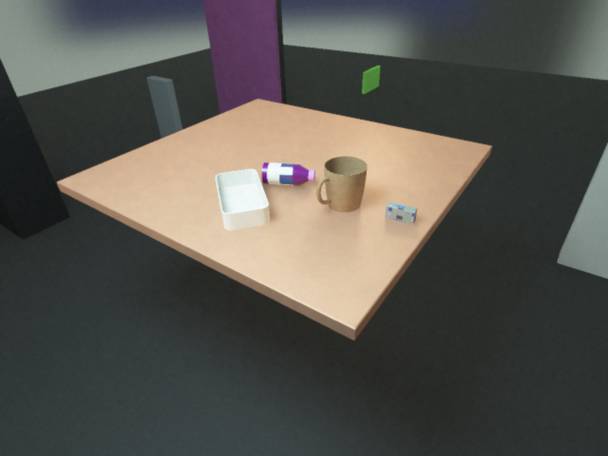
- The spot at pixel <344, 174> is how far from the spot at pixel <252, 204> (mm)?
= 227
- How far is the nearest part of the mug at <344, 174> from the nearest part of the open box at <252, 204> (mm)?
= 105
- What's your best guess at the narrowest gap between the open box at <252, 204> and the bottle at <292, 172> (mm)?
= 10
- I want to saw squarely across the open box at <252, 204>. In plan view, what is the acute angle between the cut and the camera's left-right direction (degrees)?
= 14
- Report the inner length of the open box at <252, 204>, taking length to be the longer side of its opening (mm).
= 188
